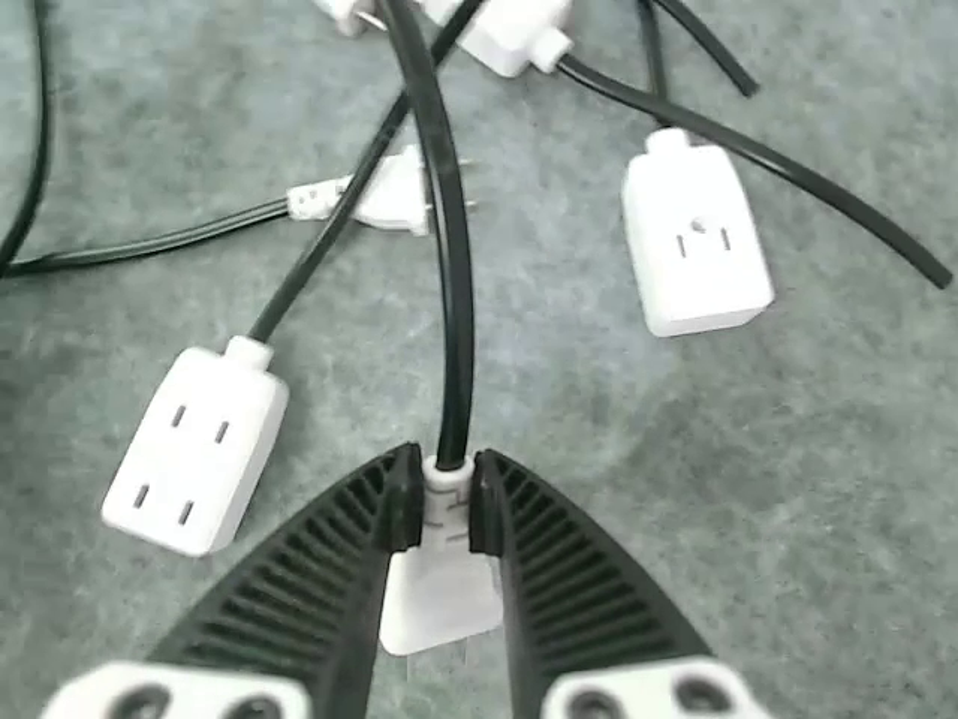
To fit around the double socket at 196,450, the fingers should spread 3.2 cm.
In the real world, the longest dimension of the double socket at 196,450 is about 5.7 cm.
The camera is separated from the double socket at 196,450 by 17.1 cm.
